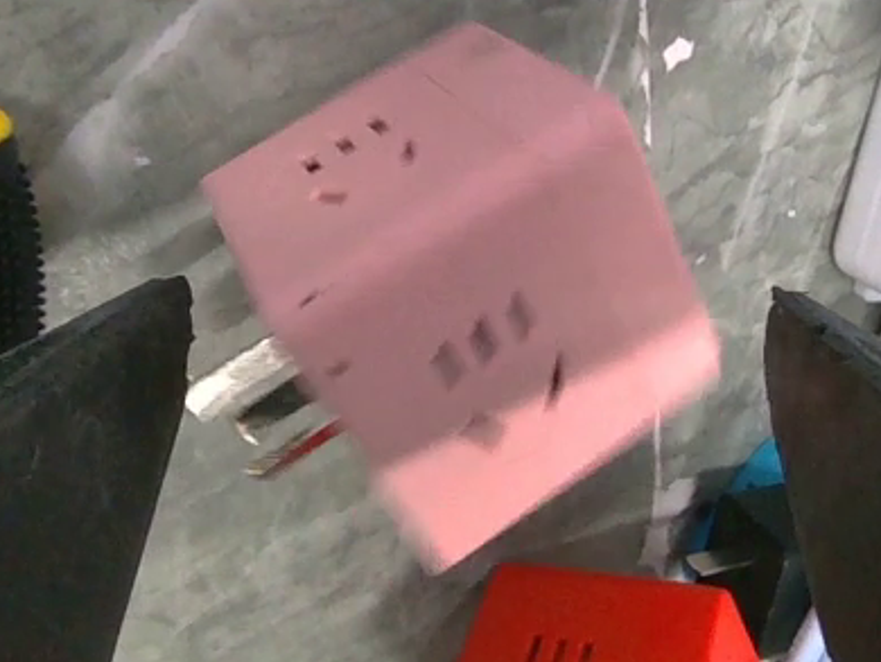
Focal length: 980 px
Operator: Teleop here, how wide is the pink cube socket so I can set the jaws?
Robot: My estimate is 5.6 cm.
Operator: Depth to the pink cube socket, please.
Robot: Its depth is about 13.3 cm.
